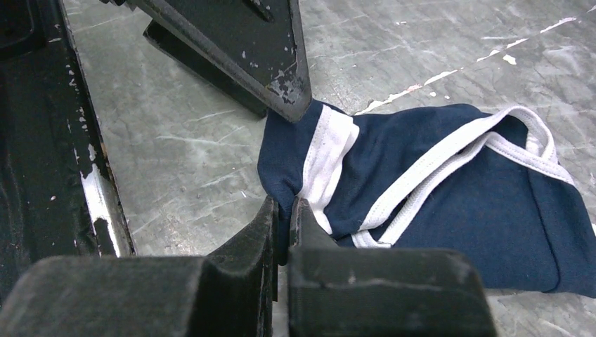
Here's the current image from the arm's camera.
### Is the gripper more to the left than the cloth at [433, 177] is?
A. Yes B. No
A

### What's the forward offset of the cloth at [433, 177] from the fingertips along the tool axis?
0.013 m.

